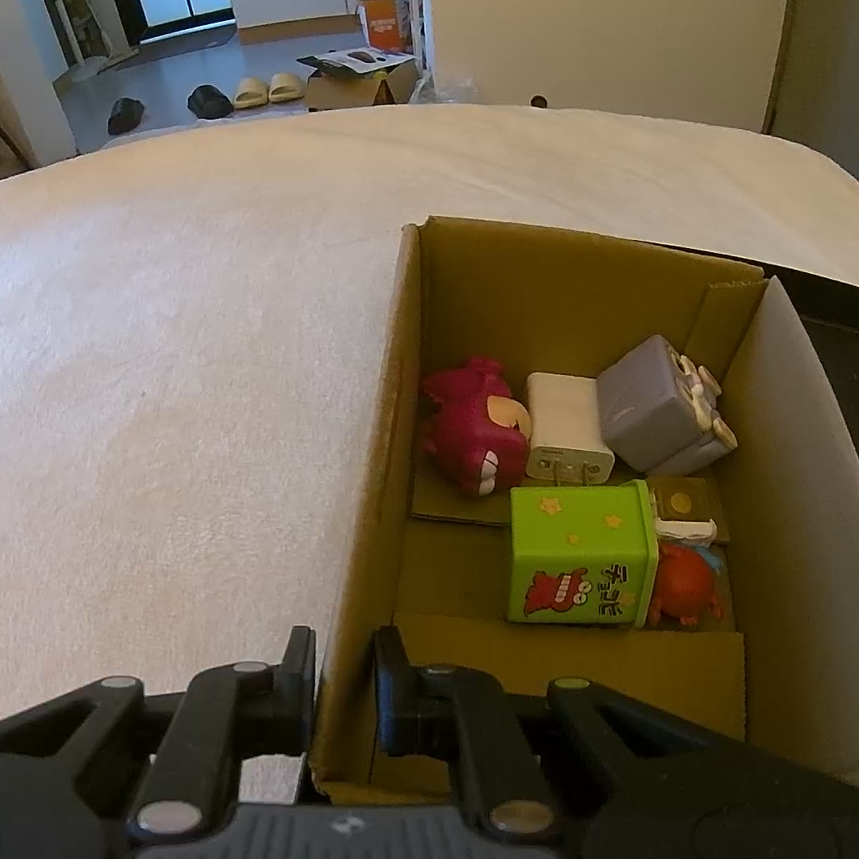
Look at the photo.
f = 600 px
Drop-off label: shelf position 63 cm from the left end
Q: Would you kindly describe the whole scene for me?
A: An open cardboard box holding several small, colourful items sits by a pale, soft-looking surface, with black gripper jaws in the foreground at one wall of the box. In the background there is a room with footwear on the floor and another cardboard box.
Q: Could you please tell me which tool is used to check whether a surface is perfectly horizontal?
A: A spirit level
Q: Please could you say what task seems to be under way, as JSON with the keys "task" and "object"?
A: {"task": "gripping or moving a box by its side wall", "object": "open cardboard box"}
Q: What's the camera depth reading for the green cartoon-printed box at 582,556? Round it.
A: The z-distance from the camera to the green cartoon-printed box at 582,556 is 7in.
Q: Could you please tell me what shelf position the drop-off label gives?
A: The label gives a shelf position of 63 cm from the left end.
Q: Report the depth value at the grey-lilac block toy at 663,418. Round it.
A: The grey-lilac block toy at 663,418 appears at a camera distance of 8in.
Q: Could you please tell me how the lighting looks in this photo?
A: The lighting is soft and rather dim, with a warm tint over much of the scene.
